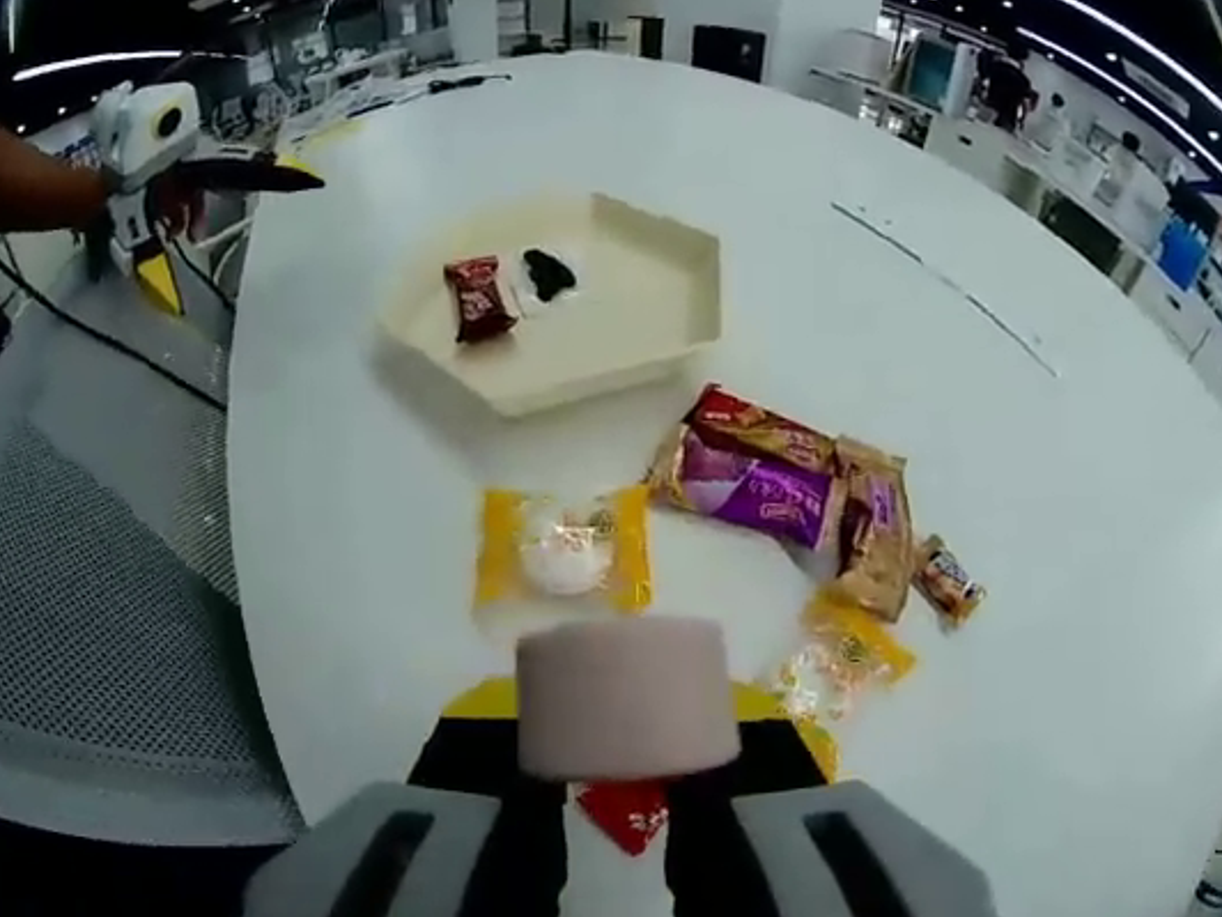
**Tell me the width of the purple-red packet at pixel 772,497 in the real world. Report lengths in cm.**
Somewhere near 3.1 cm.

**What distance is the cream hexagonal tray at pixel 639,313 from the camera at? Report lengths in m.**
0.286 m or so.

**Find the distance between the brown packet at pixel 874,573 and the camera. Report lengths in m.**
It's about 0.179 m away.

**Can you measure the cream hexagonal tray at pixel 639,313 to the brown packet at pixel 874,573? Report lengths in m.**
Best guess: 0.198 m.

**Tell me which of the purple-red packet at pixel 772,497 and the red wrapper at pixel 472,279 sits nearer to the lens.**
Going with the purple-red packet.

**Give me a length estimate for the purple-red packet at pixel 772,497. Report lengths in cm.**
Roughly 8.5 cm at its longest.

